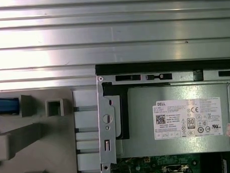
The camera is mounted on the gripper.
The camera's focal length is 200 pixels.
What's the distance from my viewpoint to point (39,70) (mm)? Leave out the unit.
373
depth from camera for point (16,4)
(in mm) Leave out the unit.
379
Guess how far point (194,111) is from the lens. (in mm) Leave out the unit.
223
depth of point (46,171)
(in mm) Leave out the unit.
355
